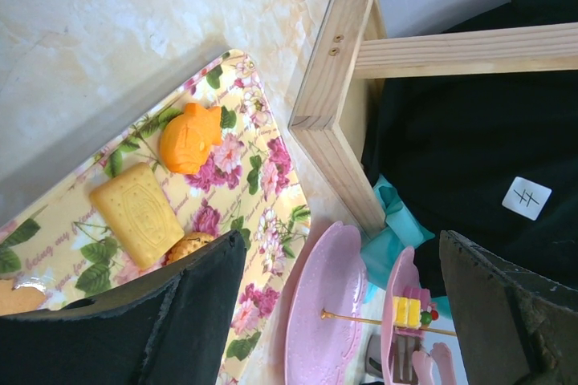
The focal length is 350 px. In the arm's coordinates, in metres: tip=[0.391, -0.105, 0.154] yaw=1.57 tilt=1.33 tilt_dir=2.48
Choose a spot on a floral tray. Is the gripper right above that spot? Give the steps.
Floral tray: at (59, 252)
Going straight down, the gripper lands at: (135, 226)
Error right in the picture ≈ -0.033 m
Error up in the picture ≈ -0.010 m
Picture right, in the arm's axes = (cos(yaw), sin(yaw)) = (cos(1.57), sin(1.57)) = (0.001, 1.000)
Picture up, in the arm's axes = (-sin(yaw), cos(yaw)) = (-1.000, 0.001)
Move = error right · picture right + error up · picture up = -0.033 · (0.001, 1.000) + (-0.010) · (-1.000, 0.001) = (0.010, -0.033) m
New position = tip + move = (0.391, -0.105) + (0.010, -0.033) = (0.401, -0.138) m
Length of the move = √(0.010² + (-0.033)²) = 0.034 m
Lined up (within 0.02 m)? 0.034 ≥ 0.02, so no
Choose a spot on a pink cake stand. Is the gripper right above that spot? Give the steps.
Pink cake stand: at (322, 340)
Going straight down, the gripper lands at: (135, 226)
Error right in the picture ≈ 0.298 m
Error up in the picture ≈ -0.183 m
Picture right, in the arm's axes = (cos(yaw), sin(yaw)) = (cos(1.57), sin(1.57)) = (0.001, 1.000)
Picture up, in the arm's axes = (-sin(yaw), cos(yaw)) = (-1.000, 0.001)
Move = error right · picture right + error up · picture up = 0.298 · (0.001, 1.000) + (-0.183) · (-1.000, 0.001) = (0.183, 0.298) m
New position = tip + move = (0.391, -0.105) + (0.183, 0.298) = (0.574, 0.193) m
Length of the move = √(0.183² + 0.298²) = 0.350 m
Lined up (within 0.02 m)? 0.350 ≥ 0.02, so no
